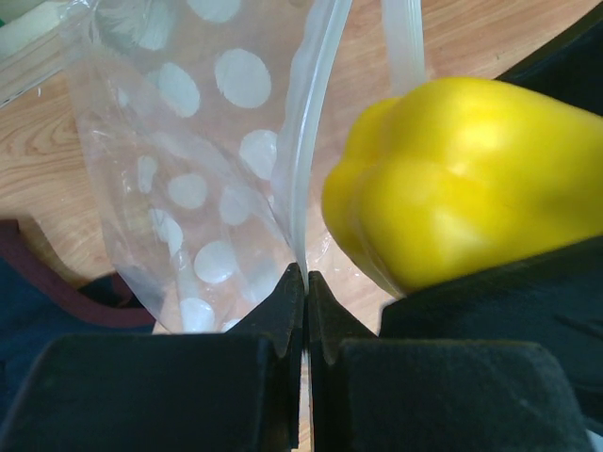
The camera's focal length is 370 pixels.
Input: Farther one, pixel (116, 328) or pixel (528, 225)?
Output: Between pixel (116, 328) and pixel (528, 225), the one lying at greater depth is pixel (116, 328).
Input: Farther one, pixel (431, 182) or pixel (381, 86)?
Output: Between pixel (431, 182) and pixel (381, 86), the one lying at greater depth is pixel (381, 86).
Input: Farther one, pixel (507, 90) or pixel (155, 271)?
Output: Between pixel (507, 90) and pixel (155, 271), the one lying at greater depth is pixel (155, 271).
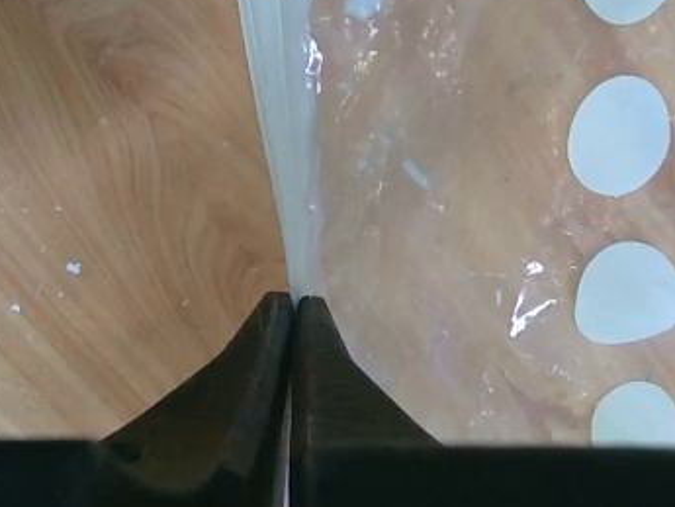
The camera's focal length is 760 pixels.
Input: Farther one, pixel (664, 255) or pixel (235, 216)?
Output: Between pixel (664, 255) and pixel (235, 216), the one lying at greater depth is pixel (664, 255).
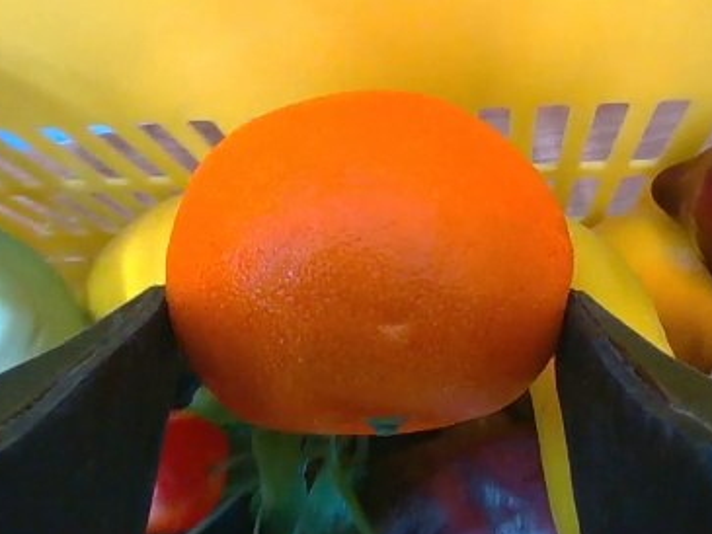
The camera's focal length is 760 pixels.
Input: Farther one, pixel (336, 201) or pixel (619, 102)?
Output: Between pixel (336, 201) and pixel (619, 102), the one lying at greater depth is pixel (619, 102).
